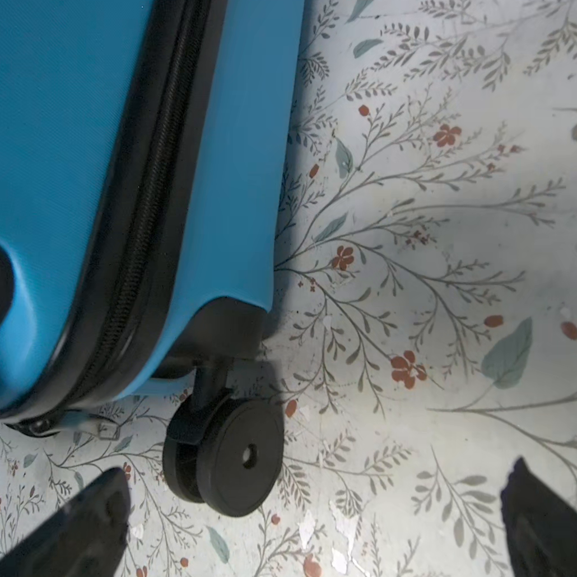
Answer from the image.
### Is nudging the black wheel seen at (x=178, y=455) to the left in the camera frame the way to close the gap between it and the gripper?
no

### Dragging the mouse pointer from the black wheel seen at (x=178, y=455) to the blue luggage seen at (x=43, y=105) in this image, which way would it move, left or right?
left

